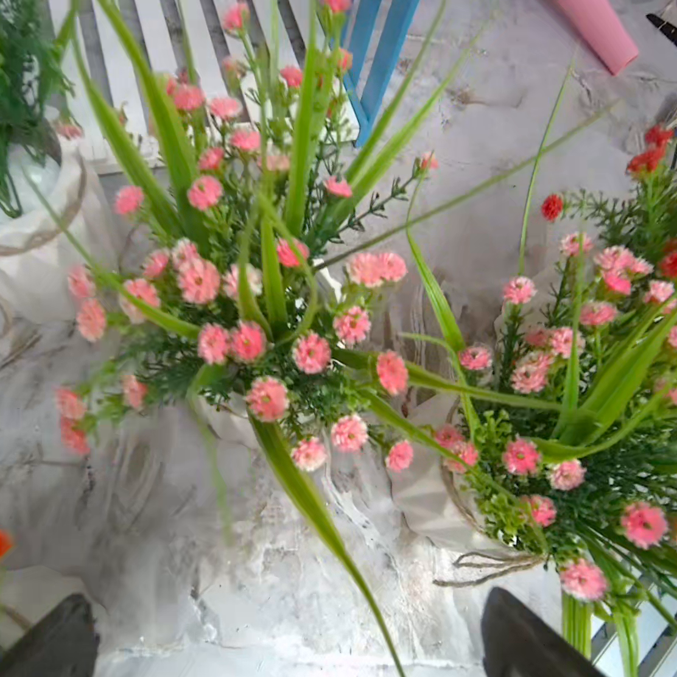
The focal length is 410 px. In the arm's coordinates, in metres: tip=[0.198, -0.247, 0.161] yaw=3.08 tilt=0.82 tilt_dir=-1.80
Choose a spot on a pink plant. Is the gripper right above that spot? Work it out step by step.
Pink plant: at (645, 523)
Spot straight below the gripper: (243, 564)
Offset right in the picture ~ 0.095 m
Offset up in the picture ~ 0.018 m
Picture right, in the arm's axes = (cos(yaw), sin(yaw)) = (cos(3.08), sin(3.08)) = (-0.998, 0.062)
Picture up, in the arm's axes = (-sin(yaw), cos(yaw)) = (-0.062, -0.998)
Move = offset right * picture right + offset up * picture up = 0.095 * (-0.998, 0.062) + 0.018 * (-0.062, -0.998) = (-0.096, -0.012) m
New position = tip + move = (0.198, -0.247) + (-0.096, -0.012) = (0.102, -0.259) m
Length of the move = sqrt((-0.096)**2 + (-0.012)**2) = 0.097 m
Lined up (within 0.02 m)? 0.097 >= 0.02, so no
